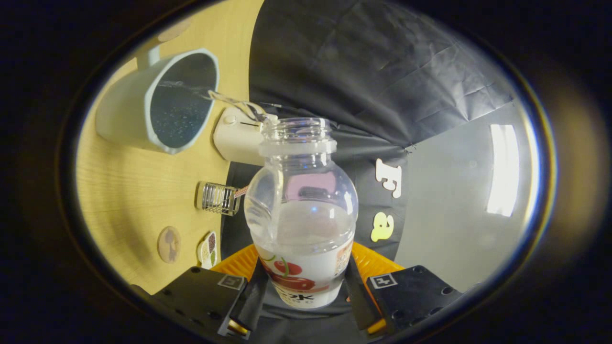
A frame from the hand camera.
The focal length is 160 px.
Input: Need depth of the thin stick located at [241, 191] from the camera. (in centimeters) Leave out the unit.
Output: 30.8
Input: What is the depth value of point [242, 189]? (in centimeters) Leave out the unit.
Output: 31.0
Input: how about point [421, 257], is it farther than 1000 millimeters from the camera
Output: yes
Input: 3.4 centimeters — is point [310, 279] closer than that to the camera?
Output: no
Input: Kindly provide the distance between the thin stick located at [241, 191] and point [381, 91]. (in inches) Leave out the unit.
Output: 35.2
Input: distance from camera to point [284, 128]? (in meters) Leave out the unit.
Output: 0.075
